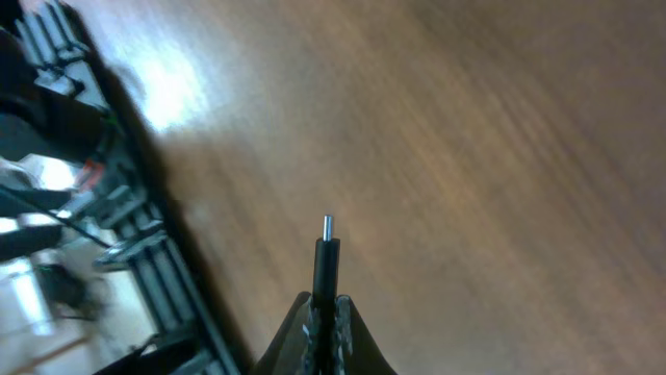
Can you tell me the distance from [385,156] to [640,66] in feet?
0.734

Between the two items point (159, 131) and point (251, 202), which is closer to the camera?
point (251, 202)

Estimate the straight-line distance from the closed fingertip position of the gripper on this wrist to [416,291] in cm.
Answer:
22.2

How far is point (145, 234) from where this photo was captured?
33.4 cm

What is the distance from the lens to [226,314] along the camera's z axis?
33.1 cm

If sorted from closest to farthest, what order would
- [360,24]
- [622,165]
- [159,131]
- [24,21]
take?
[622,165] < [360,24] < [159,131] < [24,21]

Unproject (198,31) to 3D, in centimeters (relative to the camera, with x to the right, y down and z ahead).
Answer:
(-15.1, -17.7, 38.4)

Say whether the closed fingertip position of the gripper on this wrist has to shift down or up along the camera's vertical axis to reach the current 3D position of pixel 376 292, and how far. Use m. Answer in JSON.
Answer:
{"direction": "down", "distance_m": 0.059}

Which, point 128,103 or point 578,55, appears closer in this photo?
point 578,55

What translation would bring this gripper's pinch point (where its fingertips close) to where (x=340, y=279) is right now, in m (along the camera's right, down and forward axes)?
(0.010, 0.051, 0.217)

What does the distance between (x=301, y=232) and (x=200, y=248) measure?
0.360 feet

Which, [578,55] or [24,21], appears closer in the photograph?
[578,55]

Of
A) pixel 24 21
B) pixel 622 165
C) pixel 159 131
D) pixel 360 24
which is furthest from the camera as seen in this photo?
pixel 24 21

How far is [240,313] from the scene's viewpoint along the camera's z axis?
0.328m

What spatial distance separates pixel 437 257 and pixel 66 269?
0.410 m

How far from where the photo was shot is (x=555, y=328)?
269 millimetres

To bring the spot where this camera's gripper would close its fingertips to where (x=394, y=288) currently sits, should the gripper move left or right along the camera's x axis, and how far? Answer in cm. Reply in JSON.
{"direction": "right", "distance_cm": 5.8}

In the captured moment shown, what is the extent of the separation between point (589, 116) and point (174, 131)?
1.320ft

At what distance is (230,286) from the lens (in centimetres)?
33.4

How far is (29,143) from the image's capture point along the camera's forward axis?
28.6 centimetres

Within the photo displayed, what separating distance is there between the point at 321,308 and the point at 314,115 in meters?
0.272

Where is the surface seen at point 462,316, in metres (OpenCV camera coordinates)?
(0.112, 0.109, 0.285)

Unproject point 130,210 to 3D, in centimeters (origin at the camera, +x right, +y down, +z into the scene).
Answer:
(-20.1, 2.4, 33.9)

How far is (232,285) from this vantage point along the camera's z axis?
333mm

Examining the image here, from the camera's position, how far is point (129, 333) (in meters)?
0.358

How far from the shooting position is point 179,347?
314mm

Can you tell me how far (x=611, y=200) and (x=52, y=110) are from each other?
1.596 ft
